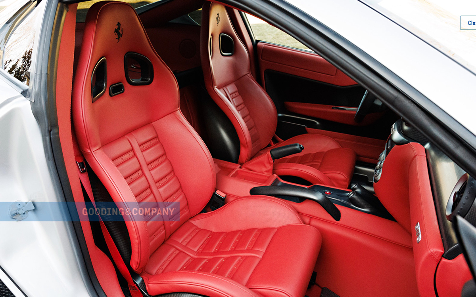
The distance of the side window glass at (272,33) from the red leather door panel at (306,94) is about 0.4 meters.
The range from the camera to the spot at pixel (38,66) is 1.1 meters.
Between the side window glass at (272,33) and the center console, the greater distance from the camera belongs to the side window glass.
The estimated depth of the red leather door panel at (306,94) from the camera is 2.3 meters.
Looking at the spot at pixel (134,155) and the spot at pixel (215,134), the camera sits closer to the spot at pixel (134,155).
Seen from the camera, the spot at pixel (38,160) lies at a depth of 1.1 meters.
